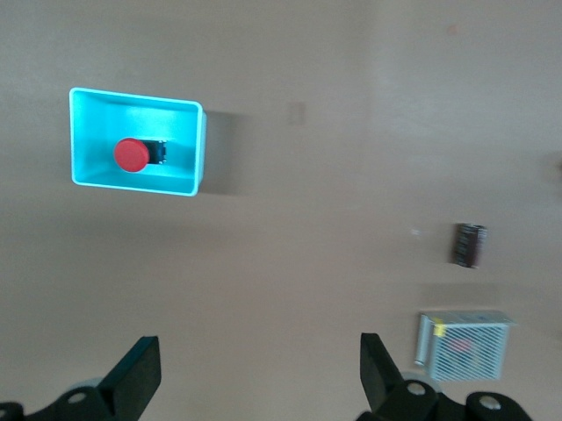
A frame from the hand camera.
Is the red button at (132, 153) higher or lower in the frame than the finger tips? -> In the frame, the red button at (132, 153) appears higher than the finger tips.
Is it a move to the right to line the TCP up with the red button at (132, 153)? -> no
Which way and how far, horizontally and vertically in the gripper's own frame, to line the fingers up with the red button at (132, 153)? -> Move the gripper 16.0 centimeters to the left and 11.1 centimeters up.
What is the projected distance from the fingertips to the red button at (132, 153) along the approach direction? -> It's 22.5 centimeters.
